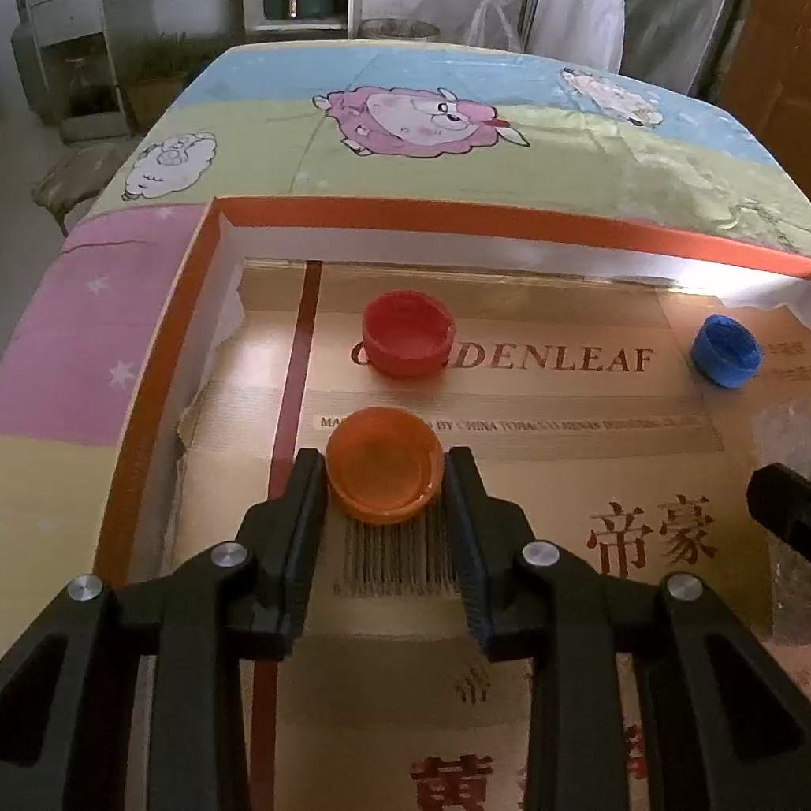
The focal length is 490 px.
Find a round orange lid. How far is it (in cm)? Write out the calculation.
Pixel: (385, 460)
Edges: (383, 407), (383, 524)
Apparent span = 524 - 407 = 117 px
Physical span ≈ 3.0 cm
Distance from the camera = focal length · physical span / apparent span = 490 · 3.0 / 117 = 12.6 cm
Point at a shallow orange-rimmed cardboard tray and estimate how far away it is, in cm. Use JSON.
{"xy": [582, 314], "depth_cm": 17.9}
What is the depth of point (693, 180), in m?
0.269
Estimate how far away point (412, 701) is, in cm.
9.6
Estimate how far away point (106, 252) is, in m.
0.193
